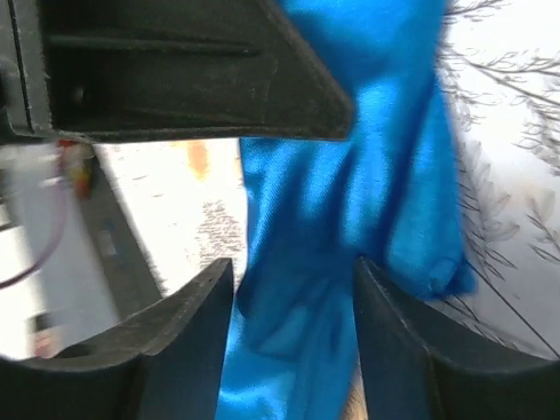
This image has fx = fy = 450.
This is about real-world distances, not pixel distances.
Euclidean the spot at <108, 95>–the spot at <447, 116> - 0.093 m
true distance the spot at <412, 208> to the spot at <320, 278> - 0.042 m
the spot at <412, 208> camera distance - 0.127 m
the spot at <348, 197> depth - 0.139 m
